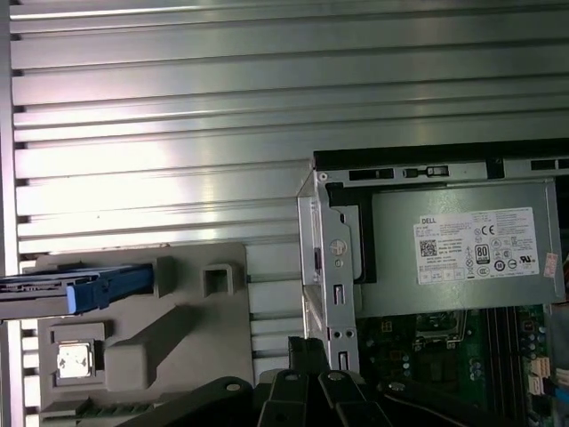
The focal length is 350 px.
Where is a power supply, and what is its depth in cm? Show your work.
Location: (462, 258)
Edge pixels: (451, 185), (460, 308)
Size in the image = √((460 - 451)² + (308 - 185)²) = 123 px
Actual size ≈ 7.7 cm
Depth = focal length · actual size / size in the image = 350 · 7.7 / 123 = 21.9 cm
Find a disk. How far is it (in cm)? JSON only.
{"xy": [76, 288], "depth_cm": 20.9}
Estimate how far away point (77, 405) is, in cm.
34.0
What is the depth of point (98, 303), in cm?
23.0
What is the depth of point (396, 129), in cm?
38.5
